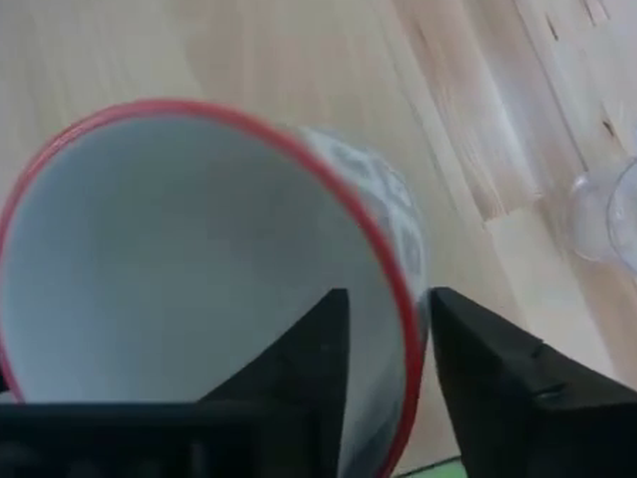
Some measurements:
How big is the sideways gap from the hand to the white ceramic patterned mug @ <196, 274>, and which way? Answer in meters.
Left 0.052 m.
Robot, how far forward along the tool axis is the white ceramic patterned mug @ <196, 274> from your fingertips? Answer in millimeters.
21 mm.
